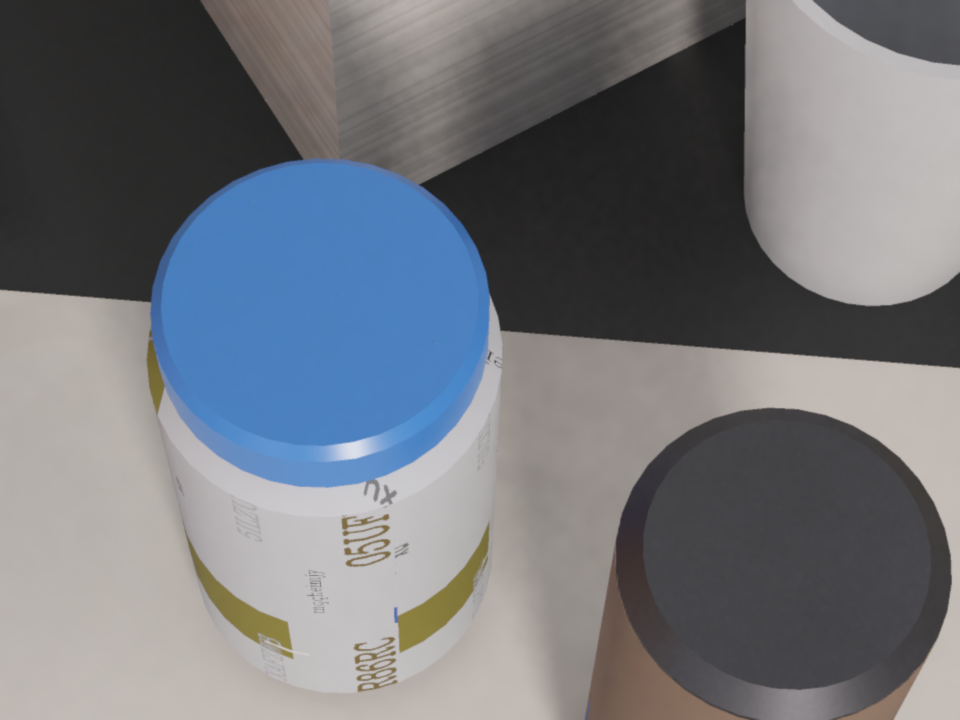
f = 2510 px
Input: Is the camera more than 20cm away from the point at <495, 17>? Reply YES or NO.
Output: YES
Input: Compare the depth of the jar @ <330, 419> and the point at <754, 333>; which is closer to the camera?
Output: The jar @ <330, 419> is nearer.
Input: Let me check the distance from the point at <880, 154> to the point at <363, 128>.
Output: They're about 11.4cm apart.
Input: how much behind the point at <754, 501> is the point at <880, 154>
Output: Just about 9.2cm.
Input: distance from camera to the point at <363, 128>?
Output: Roughly 53.5cm.
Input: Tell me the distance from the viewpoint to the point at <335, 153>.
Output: Around 54.2cm.
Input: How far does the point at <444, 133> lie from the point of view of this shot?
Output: Looks like 55.8cm.
